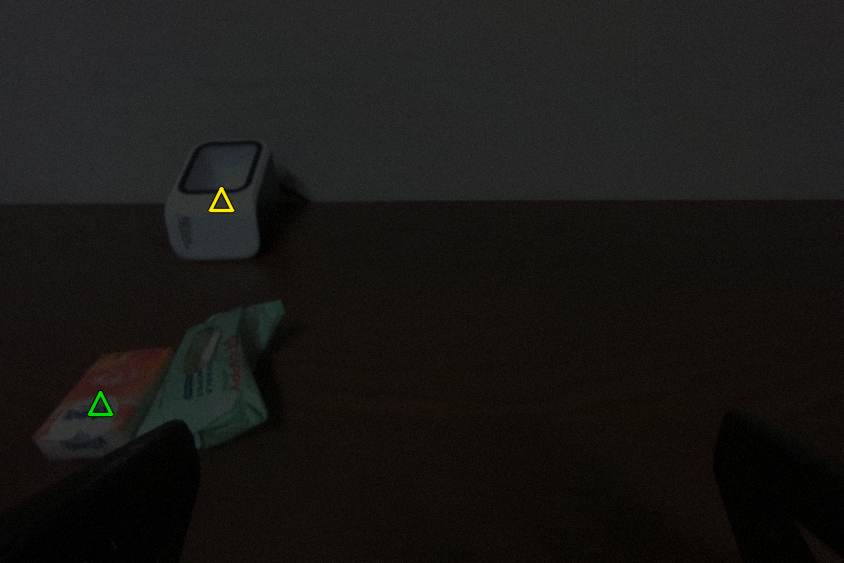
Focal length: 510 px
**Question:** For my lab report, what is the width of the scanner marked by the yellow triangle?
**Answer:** Something like 10.6 centimeters.

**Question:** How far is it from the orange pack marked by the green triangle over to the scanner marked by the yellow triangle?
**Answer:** I get 22.7 centimeters.

